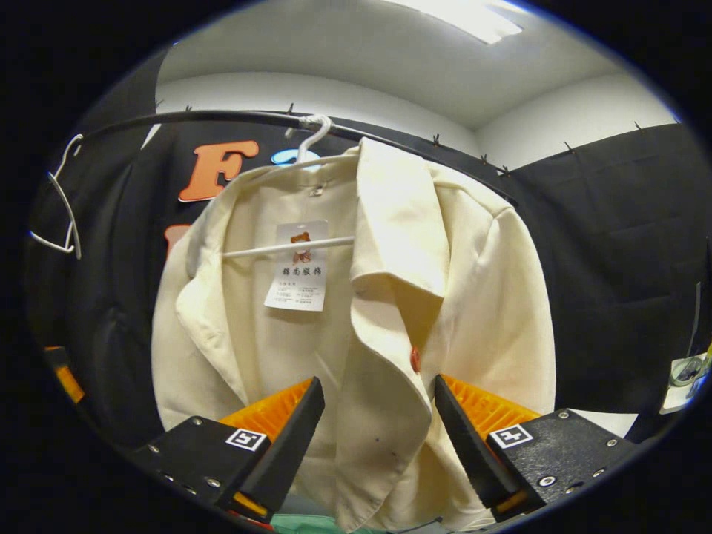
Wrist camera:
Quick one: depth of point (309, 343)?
Around 20.8 centimetres
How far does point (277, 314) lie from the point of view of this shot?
Around 22.0 centimetres
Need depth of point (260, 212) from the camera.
Around 24.2 centimetres
